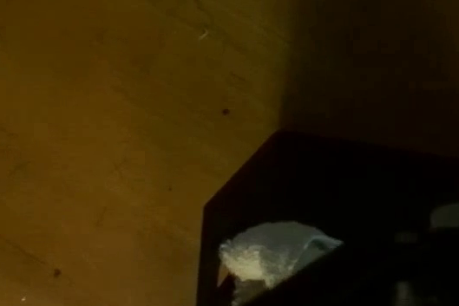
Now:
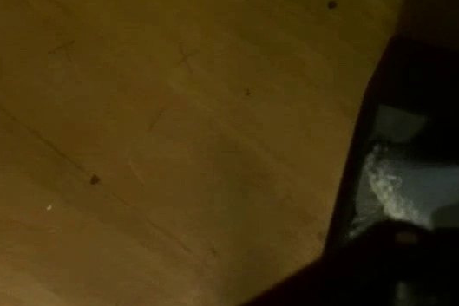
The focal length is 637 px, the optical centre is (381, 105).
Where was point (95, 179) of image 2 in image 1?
[57, 271]
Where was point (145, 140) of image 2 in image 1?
[93, 235]
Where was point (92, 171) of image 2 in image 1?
[54, 265]
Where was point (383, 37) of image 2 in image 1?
[270, 133]
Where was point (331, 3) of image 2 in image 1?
[224, 111]
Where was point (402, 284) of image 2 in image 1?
on the gripper
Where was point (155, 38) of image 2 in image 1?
[91, 153]
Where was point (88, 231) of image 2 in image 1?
out of view
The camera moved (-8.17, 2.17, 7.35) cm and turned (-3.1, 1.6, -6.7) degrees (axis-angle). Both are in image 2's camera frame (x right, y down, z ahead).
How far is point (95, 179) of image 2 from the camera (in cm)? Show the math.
Match in image 1: (57, 271)
Lens distortion: small
Corrected for the turn = (57, 271) rotated by (3.1, -1.6, 6.7) degrees = (23, 197)
Parallax in x = 23 − 95 = -72 px
Pixels from centre = 23 − 381 = -358 px
Depth = (focal length × move right − pixels from centre × move ahead) / parallax = (637 × (-8.17) − (-358) × 7.35) / (-72) = (-5204.29 − (-2631.3)) / (-72) = -2572.99 / (-72) = 35.7 cm
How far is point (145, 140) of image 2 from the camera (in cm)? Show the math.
Match in image 1: (93, 235)
Lens distortion: small
Corrected for the turn = (93, 235) rotated by (3.1, -1.6, 6.7) degrees = (62, 165)
Parallax in x = 62 − 145 = -83 px
Pixels from centre = 62 − 381 = -319 px
Depth = (focal length × move right − pixels from centre × move ahead) / parallax = (637 × (-8.17) − (-319) × 7.35) / (-83) = (-5204.29 − (-2344.65)) / (-83) = -2859.64 / (-83) = 34.5 cm
